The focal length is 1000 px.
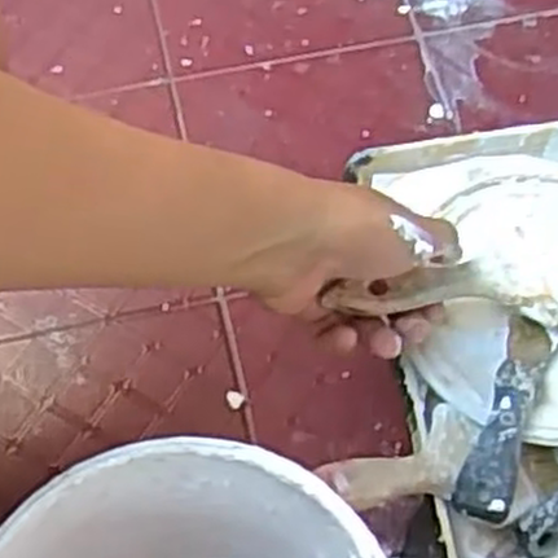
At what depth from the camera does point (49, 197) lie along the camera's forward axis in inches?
14.69

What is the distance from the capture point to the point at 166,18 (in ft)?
2.728

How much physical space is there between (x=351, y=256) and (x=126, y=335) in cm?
25.1

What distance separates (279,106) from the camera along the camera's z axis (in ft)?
2.607

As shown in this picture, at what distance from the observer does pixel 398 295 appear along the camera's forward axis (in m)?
0.550

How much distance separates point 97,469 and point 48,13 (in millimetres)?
532

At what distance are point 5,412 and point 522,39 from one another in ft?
1.653

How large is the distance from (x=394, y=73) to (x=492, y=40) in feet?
0.290

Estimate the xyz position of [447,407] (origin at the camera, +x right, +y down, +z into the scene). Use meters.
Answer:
(0.097, 0.074, 0.567)

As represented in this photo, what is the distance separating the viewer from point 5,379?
66.4cm

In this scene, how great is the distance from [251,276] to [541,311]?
7.86 inches

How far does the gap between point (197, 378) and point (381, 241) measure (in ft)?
0.729

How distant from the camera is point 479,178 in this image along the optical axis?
2.123 ft

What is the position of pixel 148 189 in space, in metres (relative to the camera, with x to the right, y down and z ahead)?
(-0.052, -0.036, 0.404)

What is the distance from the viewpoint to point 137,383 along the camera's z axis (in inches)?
26.06

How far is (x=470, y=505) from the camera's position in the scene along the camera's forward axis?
51.3 centimetres

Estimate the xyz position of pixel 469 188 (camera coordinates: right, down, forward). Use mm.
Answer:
(122, -58, 641)

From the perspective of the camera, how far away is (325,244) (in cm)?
46.6
